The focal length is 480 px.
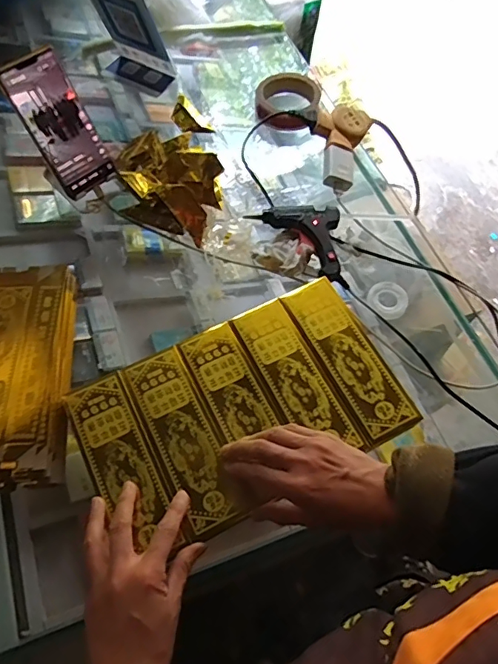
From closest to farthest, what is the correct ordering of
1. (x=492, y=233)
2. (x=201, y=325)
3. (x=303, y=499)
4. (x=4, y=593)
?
1. (x=303, y=499)
2. (x=4, y=593)
3. (x=201, y=325)
4. (x=492, y=233)

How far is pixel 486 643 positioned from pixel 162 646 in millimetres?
250

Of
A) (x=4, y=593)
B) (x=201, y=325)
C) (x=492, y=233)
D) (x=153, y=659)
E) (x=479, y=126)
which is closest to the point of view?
(x=153, y=659)

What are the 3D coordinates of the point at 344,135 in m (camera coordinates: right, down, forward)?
(0.135, -0.280, 0.689)

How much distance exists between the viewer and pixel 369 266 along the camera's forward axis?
0.804m

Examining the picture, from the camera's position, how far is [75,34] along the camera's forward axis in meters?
0.999

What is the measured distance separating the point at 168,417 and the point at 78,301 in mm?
242

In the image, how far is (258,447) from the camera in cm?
44.3

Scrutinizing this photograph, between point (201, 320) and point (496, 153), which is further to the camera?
point (496, 153)

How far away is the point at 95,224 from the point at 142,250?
0.281 ft

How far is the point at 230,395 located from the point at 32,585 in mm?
272

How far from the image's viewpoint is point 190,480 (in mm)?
470

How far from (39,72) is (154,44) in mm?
250

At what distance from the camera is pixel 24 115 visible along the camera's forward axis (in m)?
0.567

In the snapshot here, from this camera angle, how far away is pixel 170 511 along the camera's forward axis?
0.439 m

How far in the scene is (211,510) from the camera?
1.505 feet

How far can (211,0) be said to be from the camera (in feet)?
3.684

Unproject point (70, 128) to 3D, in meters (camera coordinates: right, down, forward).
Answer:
(-0.220, -0.251, 0.597)

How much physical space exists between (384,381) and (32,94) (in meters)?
0.516

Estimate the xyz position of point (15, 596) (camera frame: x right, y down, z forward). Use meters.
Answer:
(-0.226, 0.257, 0.469)

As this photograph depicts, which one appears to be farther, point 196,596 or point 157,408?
point 196,596

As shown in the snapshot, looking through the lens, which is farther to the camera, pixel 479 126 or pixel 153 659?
pixel 479 126

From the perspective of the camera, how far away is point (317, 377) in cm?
52.0
